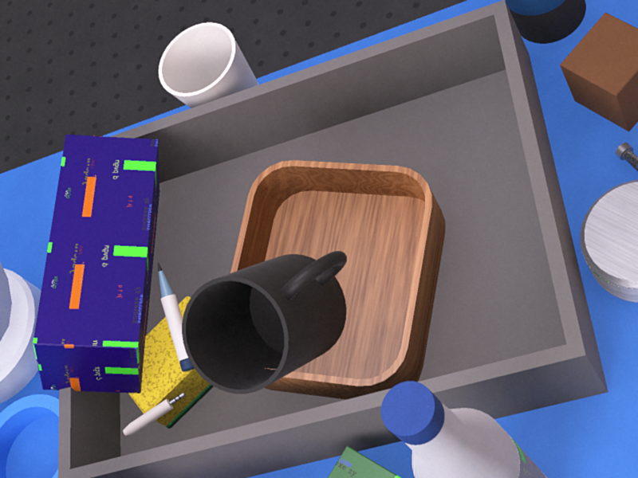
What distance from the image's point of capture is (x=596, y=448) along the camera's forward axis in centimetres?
80.4

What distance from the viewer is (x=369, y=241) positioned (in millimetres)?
915

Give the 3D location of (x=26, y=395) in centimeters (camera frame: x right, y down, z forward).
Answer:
(-25.4, 13.6, 102.2)

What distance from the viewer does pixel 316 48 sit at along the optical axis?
1903mm

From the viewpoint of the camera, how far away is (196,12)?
6.724 feet

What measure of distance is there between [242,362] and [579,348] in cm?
24.0

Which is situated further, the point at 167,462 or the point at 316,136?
the point at 316,136

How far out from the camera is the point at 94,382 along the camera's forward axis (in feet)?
2.967

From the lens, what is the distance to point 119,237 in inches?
36.18

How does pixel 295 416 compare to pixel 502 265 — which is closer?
pixel 295 416

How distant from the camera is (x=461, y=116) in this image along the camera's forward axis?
962 mm

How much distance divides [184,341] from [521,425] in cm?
24.4

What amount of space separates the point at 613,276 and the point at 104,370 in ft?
1.250

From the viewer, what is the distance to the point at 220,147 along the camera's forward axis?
102.3cm

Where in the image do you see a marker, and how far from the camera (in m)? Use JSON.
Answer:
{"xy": [174, 320], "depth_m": 0.908}

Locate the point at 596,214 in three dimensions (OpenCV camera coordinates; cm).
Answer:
(19.8, -1.7, 84.0)

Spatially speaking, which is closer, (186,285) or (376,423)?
(376,423)

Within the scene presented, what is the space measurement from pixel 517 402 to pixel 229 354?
0.206m

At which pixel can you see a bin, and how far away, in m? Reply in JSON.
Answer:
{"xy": [372, 272], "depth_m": 0.904}
